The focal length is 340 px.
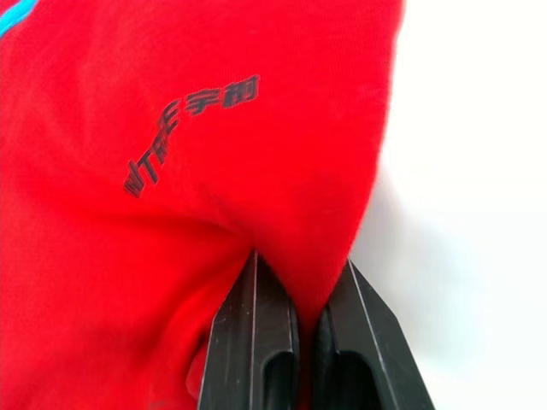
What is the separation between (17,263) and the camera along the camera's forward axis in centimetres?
10.6

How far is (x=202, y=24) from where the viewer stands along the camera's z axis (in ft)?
0.279

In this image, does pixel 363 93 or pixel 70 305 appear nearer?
pixel 363 93

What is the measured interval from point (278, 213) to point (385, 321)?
0.093 ft

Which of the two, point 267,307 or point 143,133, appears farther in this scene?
point 143,133

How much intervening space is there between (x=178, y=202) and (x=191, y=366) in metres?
0.043

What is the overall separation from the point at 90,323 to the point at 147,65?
0.251 feet

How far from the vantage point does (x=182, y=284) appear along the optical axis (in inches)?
3.64

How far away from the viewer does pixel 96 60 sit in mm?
106

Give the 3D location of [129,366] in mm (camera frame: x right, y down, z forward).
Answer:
(-42, 47, 96)

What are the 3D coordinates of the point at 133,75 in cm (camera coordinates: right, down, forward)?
(-4.1, -3.7, 9.7)

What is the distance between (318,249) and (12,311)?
102mm

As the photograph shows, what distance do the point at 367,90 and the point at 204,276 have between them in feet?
0.202

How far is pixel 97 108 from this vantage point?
103mm

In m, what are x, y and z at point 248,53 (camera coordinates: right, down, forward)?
(-0.006, -0.034, 0.077)

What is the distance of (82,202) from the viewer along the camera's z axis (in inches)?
4.10

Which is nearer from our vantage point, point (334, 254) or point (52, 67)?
point (334, 254)

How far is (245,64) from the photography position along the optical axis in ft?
0.252

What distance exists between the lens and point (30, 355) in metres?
0.100

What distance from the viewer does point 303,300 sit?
65 mm

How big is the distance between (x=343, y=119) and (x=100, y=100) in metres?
0.078
